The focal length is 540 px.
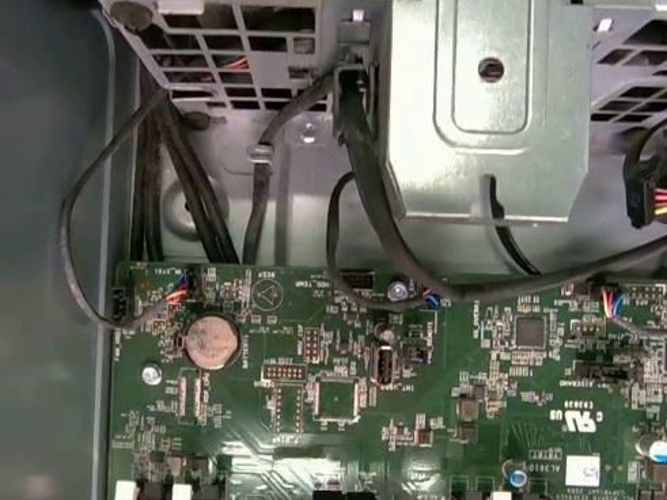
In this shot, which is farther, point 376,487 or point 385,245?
point 376,487

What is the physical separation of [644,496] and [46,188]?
240 millimetres

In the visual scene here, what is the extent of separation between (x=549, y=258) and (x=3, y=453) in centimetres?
20.5

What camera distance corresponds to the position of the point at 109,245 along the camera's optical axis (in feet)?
0.67

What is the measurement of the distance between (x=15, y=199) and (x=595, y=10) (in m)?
0.16

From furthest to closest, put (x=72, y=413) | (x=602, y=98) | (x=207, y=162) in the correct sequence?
(x=207, y=162), (x=602, y=98), (x=72, y=413)

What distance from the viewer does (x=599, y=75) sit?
0.584ft

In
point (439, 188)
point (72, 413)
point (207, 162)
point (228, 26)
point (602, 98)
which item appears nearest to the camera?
point (439, 188)

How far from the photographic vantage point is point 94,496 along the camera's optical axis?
192 millimetres

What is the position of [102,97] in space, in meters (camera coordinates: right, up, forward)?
(-0.085, 0.056, 0.196)

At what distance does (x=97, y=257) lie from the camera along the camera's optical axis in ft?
0.64

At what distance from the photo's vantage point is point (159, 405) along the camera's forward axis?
0.665 feet

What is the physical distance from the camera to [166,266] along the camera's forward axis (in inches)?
8.18

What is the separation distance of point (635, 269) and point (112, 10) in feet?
0.69

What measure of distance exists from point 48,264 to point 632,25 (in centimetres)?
17.6

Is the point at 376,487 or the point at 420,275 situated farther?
the point at 376,487

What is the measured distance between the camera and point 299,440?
0.20 meters

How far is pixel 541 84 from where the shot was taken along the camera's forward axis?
132 millimetres

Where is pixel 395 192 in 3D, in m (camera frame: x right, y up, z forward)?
(0.015, 0.014, 0.130)

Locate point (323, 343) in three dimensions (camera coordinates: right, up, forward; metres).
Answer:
(-0.004, -0.036, 0.207)

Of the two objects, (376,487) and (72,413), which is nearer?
(72,413)

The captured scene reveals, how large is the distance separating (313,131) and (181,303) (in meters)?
0.09

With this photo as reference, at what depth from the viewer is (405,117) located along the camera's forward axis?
131 mm
